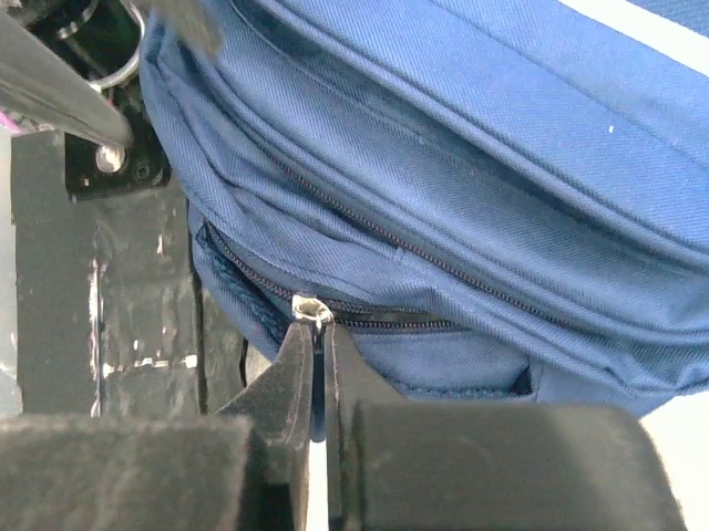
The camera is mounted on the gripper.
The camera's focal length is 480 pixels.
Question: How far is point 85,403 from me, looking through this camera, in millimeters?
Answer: about 279 millimeters

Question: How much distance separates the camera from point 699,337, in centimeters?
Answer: about 15.5 centimeters

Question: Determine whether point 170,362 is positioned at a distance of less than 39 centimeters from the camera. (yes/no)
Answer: yes

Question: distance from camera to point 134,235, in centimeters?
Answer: about 30.0 centimeters

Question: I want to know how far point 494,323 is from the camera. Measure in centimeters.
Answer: about 15.3 centimeters

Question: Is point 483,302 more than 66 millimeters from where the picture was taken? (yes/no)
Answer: yes

